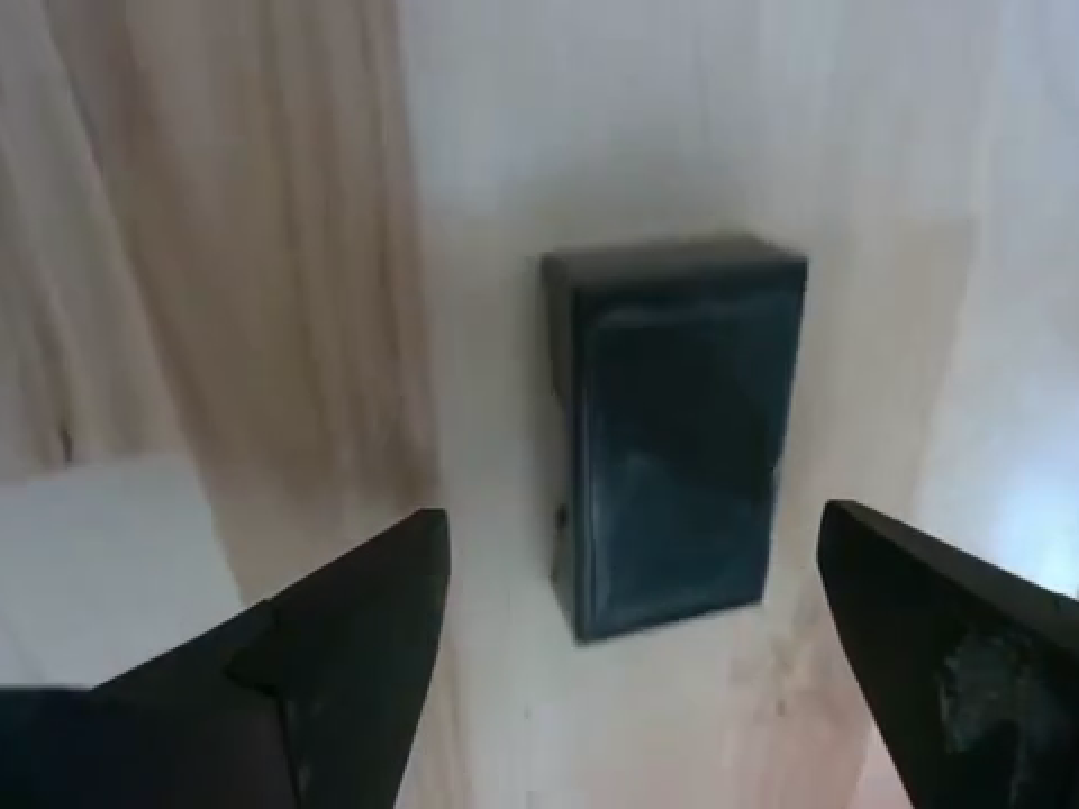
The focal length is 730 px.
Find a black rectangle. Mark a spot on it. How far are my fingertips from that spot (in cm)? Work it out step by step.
Where the fingertips would meet: pixel (643, 539), depth ≈ 11.0 cm
Black rectangle: pixel (673, 439), depth ≈ 10.7 cm
Forward = object depth − fingertip depth = 10.7 − 11.0 = -0.3 cm
Right of the fingertips ≈ 0.4 cm
Down from the fingertips ≈ -1.5 cm
Total distance = √(forward² + right² + down²) = √((-0.3)² + 0.4² + (-1.5)²) = 1.6 cm
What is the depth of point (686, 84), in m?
0.104
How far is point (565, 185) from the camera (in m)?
0.105
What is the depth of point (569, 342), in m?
0.099
